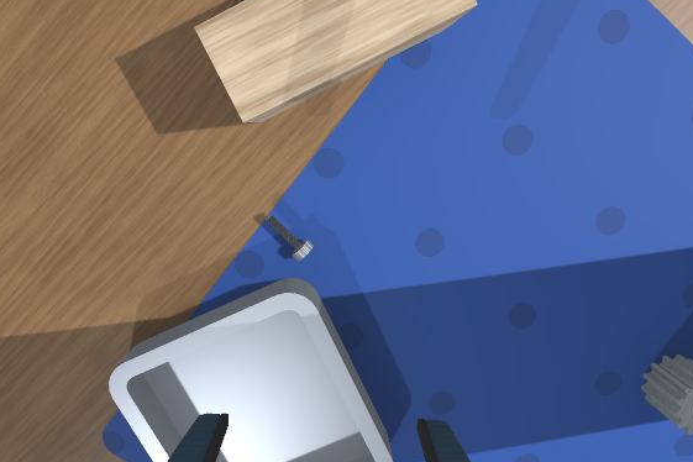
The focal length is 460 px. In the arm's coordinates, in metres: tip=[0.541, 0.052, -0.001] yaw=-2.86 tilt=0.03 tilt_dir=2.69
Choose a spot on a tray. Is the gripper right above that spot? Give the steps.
Tray: at (268, 404)
Where the gripper would land: (323, 347)
Gap right in the image ~ -0.025 m
Gap up in the image ~ -0.039 m
Image right, in the arm's axes = (cos(yaw), sin(yaw)) = (cos(-2.86), sin(-2.86)) = (-0.961, -0.278)
Image up, in the arm's axes = (-sin(yaw), cos(yaw)) = (0.278, -0.961)
Move = gap right * image right + gap up * image up = -0.025 * (-0.961, -0.278) + (-0.039) * (0.278, -0.961) = (0.013, 0.044) m
New position = tip + move = (0.541, 0.052) + (0.013, 0.044) = (0.554, 0.096) m
Distance to move = sqrt(0.013**2 + 0.044**2) = 0.046 m
Lined up (within 0.02 m)? 0.046 >= 0.02, so no
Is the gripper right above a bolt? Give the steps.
Bolt: at (290, 239)
Where the gripper would land: (323, 347)
Gap right in the image ~ -0.015 m
Gap up in the image ~ 0.045 m
Image right, in the arm's axes = (cos(yaw), sin(yaw)) = (cos(-2.86), sin(-2.86)) = (-0.961, -0.278)
Image up, in the arm's axes = (-sin(yaw), cos(yaw)) = (0.278, -0.961)
Move = gap right * image right + gap up * image up = -0.015 * (-0.961, -0.278) + 0.045 * (0.278, -0.961) = (0.027, -0.039) m
New position = tip + move = (0.541, 0.052) + (0.027, -0.039) = (0.568, 0.013) m
Distance to move = sqrt(0.027**2 + (-0.039)**2) = 0.047 m
Lined up (within 0.02 m)? 0.047 >= 0.02, so no
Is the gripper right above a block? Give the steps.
Block: at (336, 19)
Where the gripper would land: (323, 347)
Gap right in the image ~ 0.000 m
Gap up in the image ~ 0.127 m
Image right, in the arm's axes = (cos(yaw), sin(yaw)) = (cos(-2.86), sin(-2.86)) = (-0.961, -0.278)
Image up, in the arm's axes = (-sin(yaw), cos(yaw)) = (0.278, -0.961)
Move = gap right * image right + gap up * image up = 0.000 * (-0.961, -0.278) + 0.127 * (0.278, -0.961) = (0.035, -0.122) m
New position = tip + move = (0.541, 0.052) + (0.035, -0.122) = (0.576, -0.070) m
Distance to move = sqrt(0.035**2 + (-0.122)**2) = 0.127 m
Lined up (within 0.02 m)? 0.127 >= 0.02, so no
